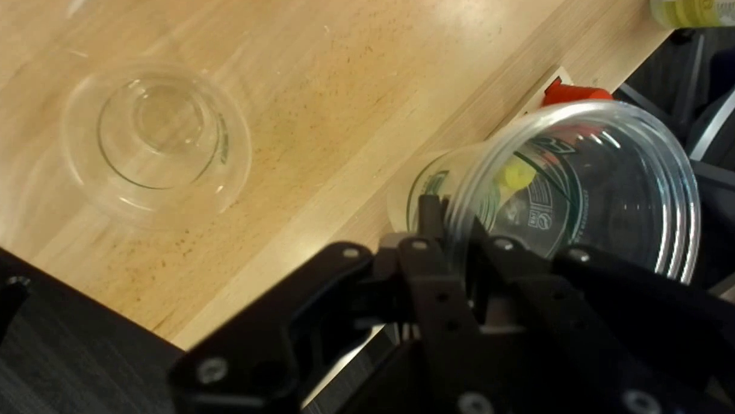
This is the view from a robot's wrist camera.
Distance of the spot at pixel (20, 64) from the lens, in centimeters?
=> 29.2 centimeters from the camera.
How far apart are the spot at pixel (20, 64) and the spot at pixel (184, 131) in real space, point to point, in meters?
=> About 0.106 meters, straight-line.
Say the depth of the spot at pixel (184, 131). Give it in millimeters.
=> 335 millimeters or so.
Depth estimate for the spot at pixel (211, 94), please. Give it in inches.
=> It's roughly 13.1 inches from the lens.
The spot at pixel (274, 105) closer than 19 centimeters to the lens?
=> no
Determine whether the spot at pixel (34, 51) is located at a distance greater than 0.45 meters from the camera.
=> no
